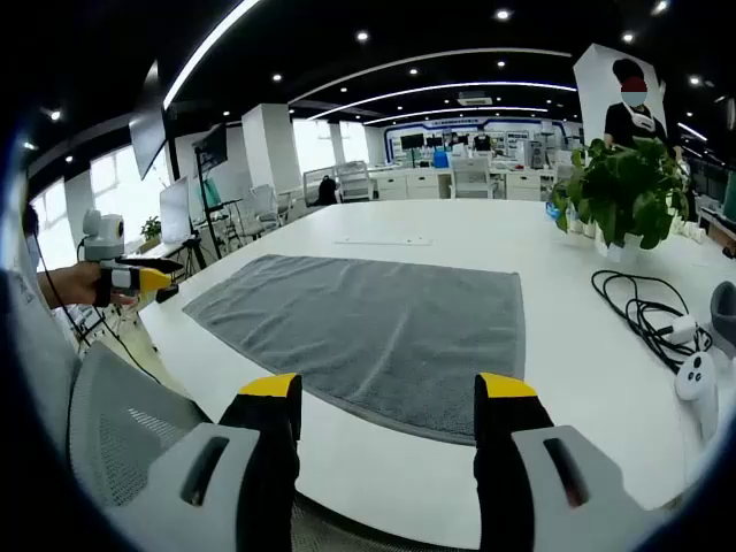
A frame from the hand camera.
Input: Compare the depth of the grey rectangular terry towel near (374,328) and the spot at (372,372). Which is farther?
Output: The grey rectangular terry towel near (374,328) is the farther one.
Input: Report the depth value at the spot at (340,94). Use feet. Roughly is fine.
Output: It's about 15 ft away.
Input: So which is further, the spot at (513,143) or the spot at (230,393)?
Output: The spot at (513,143) lies farther out.
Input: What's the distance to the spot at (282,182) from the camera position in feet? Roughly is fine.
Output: Around 14 ft.
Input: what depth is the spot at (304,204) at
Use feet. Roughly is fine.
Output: I'd estimate 11 ft.
